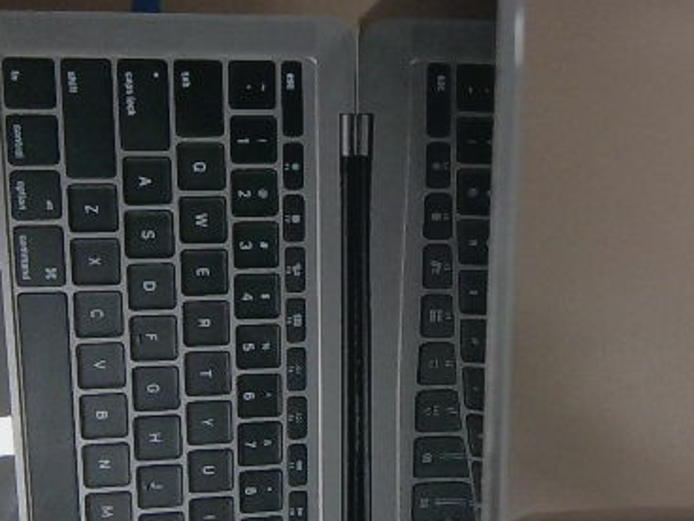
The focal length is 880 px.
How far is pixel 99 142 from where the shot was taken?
31.4 cm

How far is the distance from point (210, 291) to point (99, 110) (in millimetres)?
75

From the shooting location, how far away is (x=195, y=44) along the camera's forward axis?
0.318 metres

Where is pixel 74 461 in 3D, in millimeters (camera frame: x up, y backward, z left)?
(-74, -332, 100)

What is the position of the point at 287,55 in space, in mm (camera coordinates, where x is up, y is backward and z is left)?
(75, -325, 22)

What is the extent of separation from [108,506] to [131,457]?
0.068 feet

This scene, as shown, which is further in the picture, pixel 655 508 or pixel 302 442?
pixel 655 508

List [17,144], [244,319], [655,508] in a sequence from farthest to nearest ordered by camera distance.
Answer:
1. [655,508]
2. [244,319]
3. [17,144]

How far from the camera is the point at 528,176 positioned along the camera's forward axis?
37.7cm

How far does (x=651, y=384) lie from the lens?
1.360ft

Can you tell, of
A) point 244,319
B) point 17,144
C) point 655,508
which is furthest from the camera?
point 655,508

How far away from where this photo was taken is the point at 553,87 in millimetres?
372

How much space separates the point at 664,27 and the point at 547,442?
0.197m

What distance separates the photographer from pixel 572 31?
14.50 inches

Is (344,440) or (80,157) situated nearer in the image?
(80,157)

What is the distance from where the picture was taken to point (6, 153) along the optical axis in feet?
1.018

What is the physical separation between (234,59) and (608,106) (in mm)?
167

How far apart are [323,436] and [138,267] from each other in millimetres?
97

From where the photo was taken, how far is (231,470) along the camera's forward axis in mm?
343

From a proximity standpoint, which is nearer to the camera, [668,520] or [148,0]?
[148,0]

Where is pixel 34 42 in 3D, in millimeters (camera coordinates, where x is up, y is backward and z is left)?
(75, -309, 107)

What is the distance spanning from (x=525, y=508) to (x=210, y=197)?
8.37 inches

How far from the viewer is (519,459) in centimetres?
40.4
